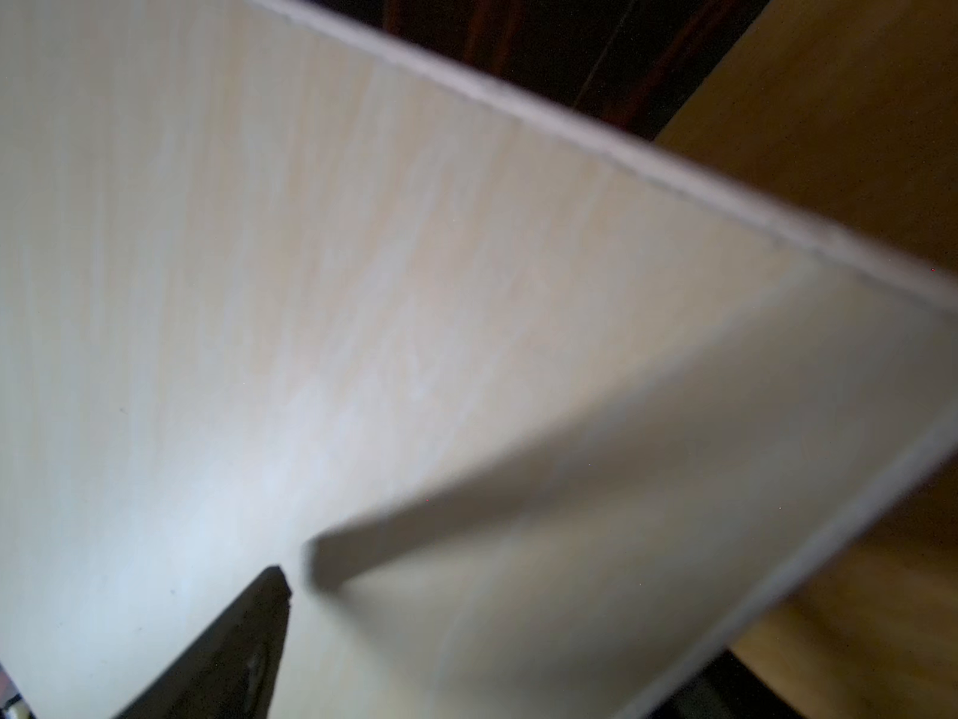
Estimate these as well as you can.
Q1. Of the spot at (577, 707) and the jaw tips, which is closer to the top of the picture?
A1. The jaw tips are nearer the top of the picture than the spot at (577, 707).

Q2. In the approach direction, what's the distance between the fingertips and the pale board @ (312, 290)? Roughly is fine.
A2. Along the gripper's pointing direction, the pale board @ (312, 290) lies ahead of the fingertips by 1 cm.

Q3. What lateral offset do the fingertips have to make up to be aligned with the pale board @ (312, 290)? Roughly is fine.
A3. To be in line with the pale board @ (312, 290), the fingertips should slide 3 cm to the left.

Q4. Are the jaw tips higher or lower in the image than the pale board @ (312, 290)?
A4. In the image, the jaw tips appear lower than the pale board @ (312, 290).

